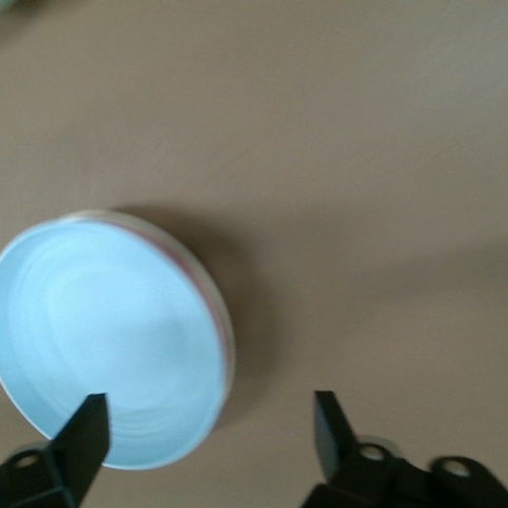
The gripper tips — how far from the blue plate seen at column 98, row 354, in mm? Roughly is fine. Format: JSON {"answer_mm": 170}
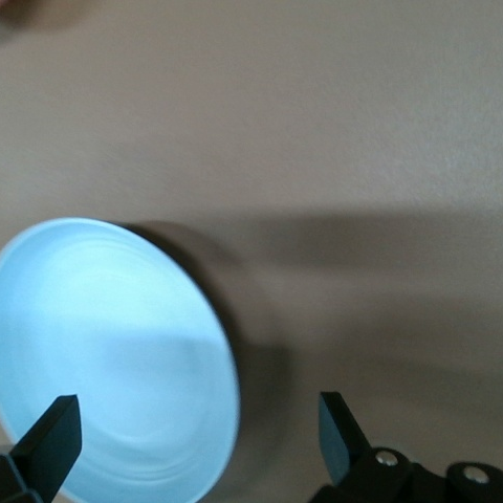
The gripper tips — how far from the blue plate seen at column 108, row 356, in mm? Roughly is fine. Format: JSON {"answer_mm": 133}
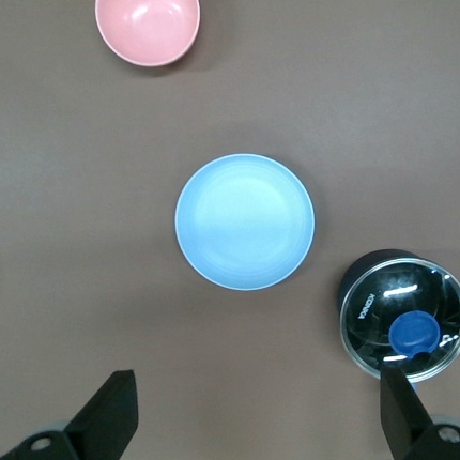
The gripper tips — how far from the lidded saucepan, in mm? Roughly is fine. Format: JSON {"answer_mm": 383}
